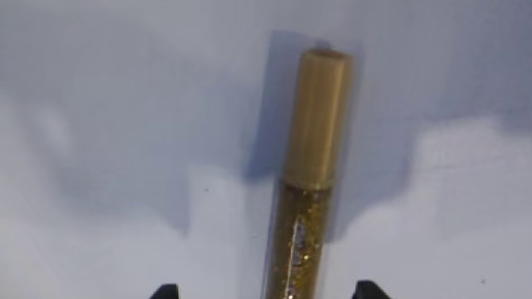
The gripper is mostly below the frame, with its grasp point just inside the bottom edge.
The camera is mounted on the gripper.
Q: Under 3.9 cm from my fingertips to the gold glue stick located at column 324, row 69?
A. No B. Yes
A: A
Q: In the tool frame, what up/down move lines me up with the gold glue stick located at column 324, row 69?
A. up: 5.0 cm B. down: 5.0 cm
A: A
